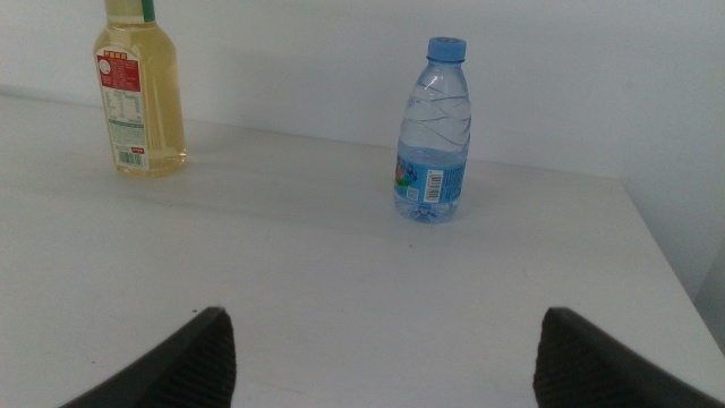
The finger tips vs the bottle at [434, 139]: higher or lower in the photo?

Lower

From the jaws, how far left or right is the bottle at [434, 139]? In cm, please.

5.6 centimeters right

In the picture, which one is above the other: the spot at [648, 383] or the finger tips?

The finger tips

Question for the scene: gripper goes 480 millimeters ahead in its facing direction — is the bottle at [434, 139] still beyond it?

No

